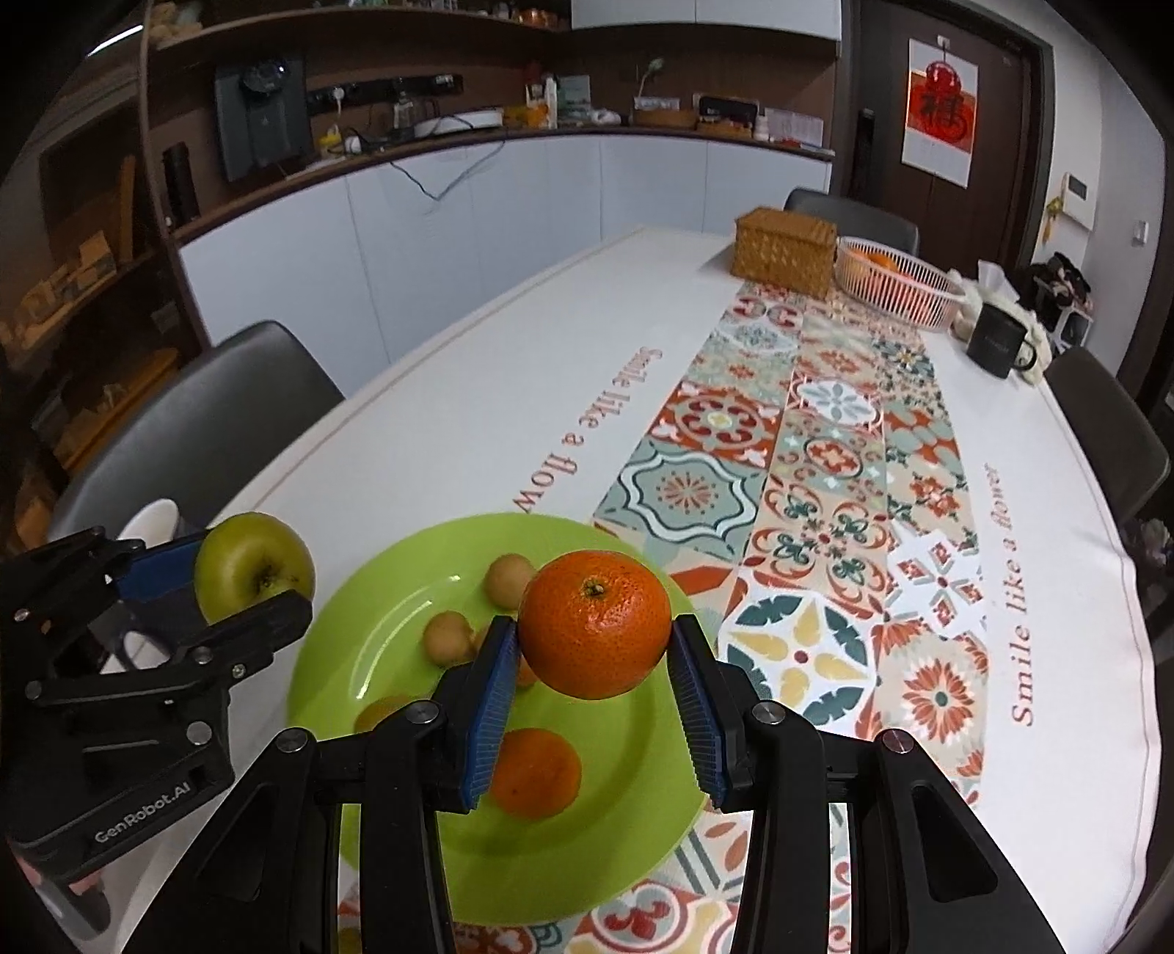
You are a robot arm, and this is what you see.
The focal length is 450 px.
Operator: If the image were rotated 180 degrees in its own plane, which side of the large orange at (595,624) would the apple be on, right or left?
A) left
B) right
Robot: B
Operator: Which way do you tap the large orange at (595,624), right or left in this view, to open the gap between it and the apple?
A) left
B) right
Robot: B
